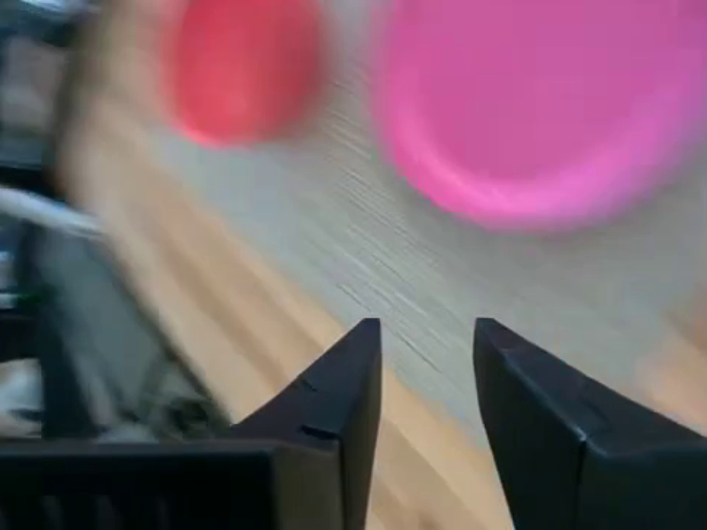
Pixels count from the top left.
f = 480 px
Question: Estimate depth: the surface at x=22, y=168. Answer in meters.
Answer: About 0.66 m.

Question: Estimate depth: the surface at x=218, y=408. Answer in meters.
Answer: About 0.47 m.

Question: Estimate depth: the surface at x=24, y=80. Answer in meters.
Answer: About 0.65 m.

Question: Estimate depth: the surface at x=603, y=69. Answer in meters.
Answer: About 0.23 m.

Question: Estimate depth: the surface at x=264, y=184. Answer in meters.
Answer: About 0.42 m.

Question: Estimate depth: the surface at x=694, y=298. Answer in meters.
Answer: About 0.22 m.

